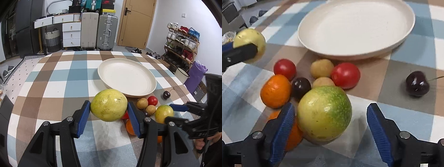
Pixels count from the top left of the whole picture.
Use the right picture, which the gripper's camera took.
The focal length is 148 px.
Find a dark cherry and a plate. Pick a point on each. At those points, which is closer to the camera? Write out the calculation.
Dark cherry: pixel (301, 87), depth ≈ 19.0 cm
Plate: pixel (356, 28), depth ≈ 28.4 cm
Comparison: 19.0 < 28.4
Answer: dark cherry
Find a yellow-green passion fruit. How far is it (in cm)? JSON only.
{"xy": [325, 116], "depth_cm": 12.5}
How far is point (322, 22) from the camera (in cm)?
33.3
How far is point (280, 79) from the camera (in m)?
0.194
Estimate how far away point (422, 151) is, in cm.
6.3
